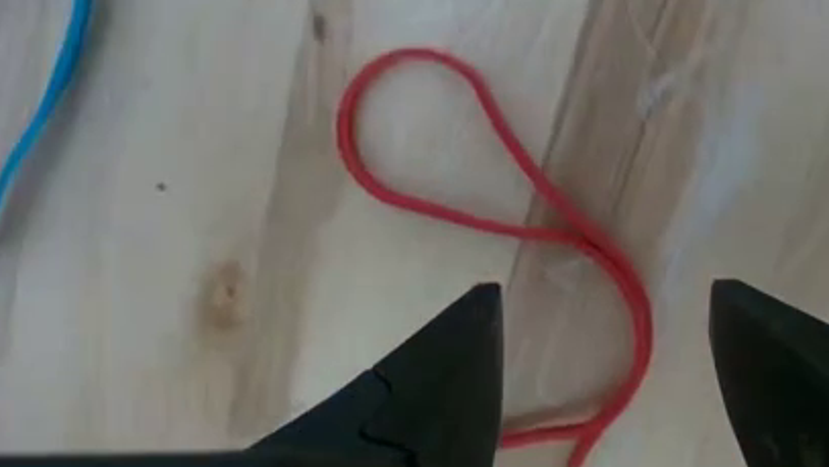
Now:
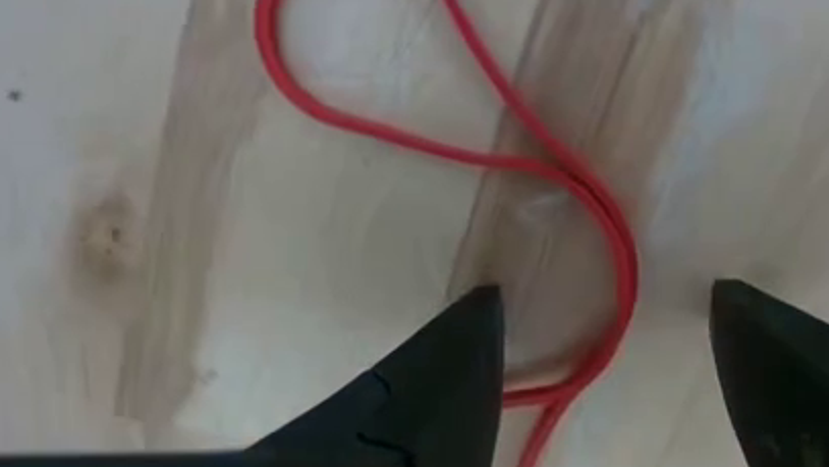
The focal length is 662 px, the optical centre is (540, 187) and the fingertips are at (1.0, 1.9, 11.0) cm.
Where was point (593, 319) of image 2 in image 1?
[616, 363]
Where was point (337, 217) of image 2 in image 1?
[400, 277]
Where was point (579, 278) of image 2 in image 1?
[603, 329]
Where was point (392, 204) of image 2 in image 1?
[444, 270]
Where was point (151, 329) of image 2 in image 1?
[257, 366]
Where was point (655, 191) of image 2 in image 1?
[666, 256]
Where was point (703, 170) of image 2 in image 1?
[704, 237]
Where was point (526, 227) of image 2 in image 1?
[556, 286]
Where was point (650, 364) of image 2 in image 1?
[670, 404]
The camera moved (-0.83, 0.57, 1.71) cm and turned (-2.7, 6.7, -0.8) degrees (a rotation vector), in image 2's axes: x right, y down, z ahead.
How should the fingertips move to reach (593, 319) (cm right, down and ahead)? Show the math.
Same point in image 1: (616, 363)
Lens distortion: small
With the camera's turn undone = (616, 363) rotated by (2.7, -6.7, 0.8) degrees = (536, 329)
Shift in x = 536 - 593 = -57 px
Pixels from centre = 536 - 540 = -4 px
Depth = (focal length × move right - pixels from centre × move ahead) / shift = (662 × (-0.83) - (-4) × 1.71) / (-57) = (-549.46 - (-6.84)) / (-57) = -542.62 / (-57) = 9.5 cm
Right of the camera = (x - centre x) × depth / focal length = (593 - 540) × 9.5 / 662 = 0.8 cm
Down from the camera = (y - centre y) × depth / focal length = (319 - 187) × 9.5 / 662 = 1.9 cm
From the fingertips = (right, down, depth) - fingertips = (0.8, 1.9, 9.5) - (1.0, 1.9, 11.0) = (-0.2, 0.0, -1.5) cm
If I closed now, would that point be between the fingertips? yes
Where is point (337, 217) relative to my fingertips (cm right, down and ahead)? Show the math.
Same point in image 1: (400, 277)
Lens distortion: small
With the camera's turn undone = (400, 277) rotated by (2.7, -6.7, 0.8) degrees = (317, 245)
Shift in y = 245 - 217 = 28 px
Pixels from centre = 245 - 187 = 58 px
Depth = (focal length × move down - pixels from centre × move ahead) / shift = (662 × 0.57 - 58 × 1.71) / 28 = (377.34 - 99.18) / 28 = 278.16 / 28 = 9.9 cm
Right of the camera = (x - centre x) × depth / focal length = (337 - 540) × 9.9 / 662 = -3.0 cm
Down from the camera = (y - centre y) × depth / focal length = (217 - 187) × 9.9 / 662 = 0.4 cm
From the fingertips = (right, down, depth) - fingertips = (-3.0, 0.4, 9.9) - (1.0, 1.9, 11.0) = (-4.0, -1.5, -1.1) cm
If I closed now, would that point be between the fingertips? maybe
